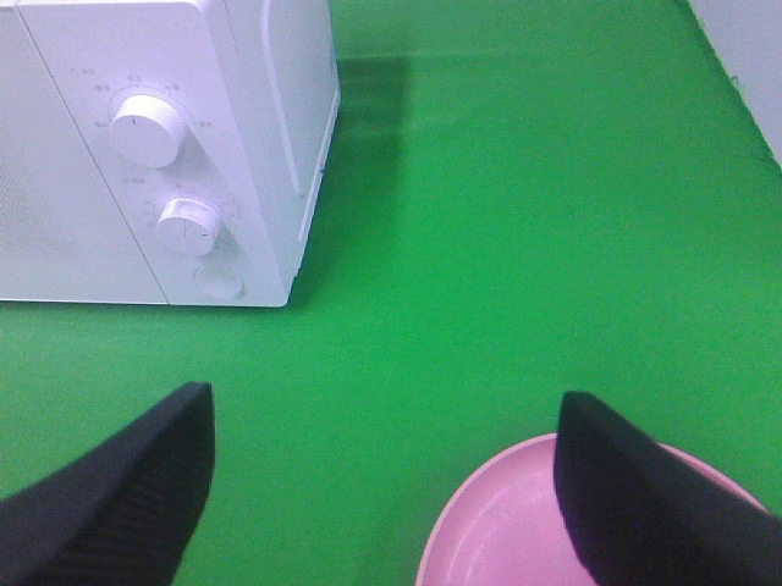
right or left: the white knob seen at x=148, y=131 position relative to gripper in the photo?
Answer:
left
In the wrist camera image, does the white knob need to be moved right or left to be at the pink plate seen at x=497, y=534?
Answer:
right
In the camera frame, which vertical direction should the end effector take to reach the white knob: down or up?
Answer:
up
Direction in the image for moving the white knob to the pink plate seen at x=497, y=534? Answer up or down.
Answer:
down
